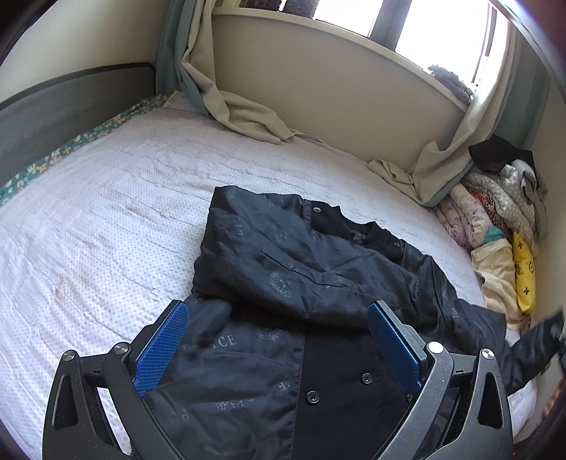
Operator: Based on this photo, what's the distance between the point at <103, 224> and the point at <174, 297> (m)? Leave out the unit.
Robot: 0.187
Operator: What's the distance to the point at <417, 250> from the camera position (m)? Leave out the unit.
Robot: 0.404
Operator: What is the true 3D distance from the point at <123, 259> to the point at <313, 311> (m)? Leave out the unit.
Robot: 0.255
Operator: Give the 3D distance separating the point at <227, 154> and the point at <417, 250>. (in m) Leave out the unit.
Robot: 0.525
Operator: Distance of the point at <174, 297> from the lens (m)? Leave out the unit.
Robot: 0.235
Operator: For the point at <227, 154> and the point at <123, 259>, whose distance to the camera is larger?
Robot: point at <227, 154>
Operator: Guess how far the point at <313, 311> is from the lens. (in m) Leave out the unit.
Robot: 0.231
